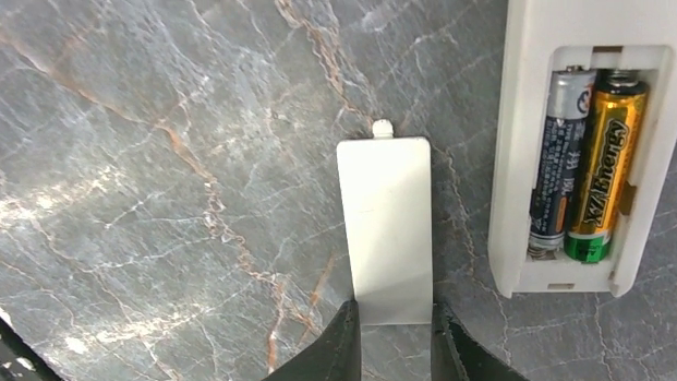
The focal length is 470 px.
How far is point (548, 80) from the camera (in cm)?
9.3
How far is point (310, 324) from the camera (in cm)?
15.6
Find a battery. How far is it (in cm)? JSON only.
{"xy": [618, 102], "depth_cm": 9.5}
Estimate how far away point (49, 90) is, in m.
0.115
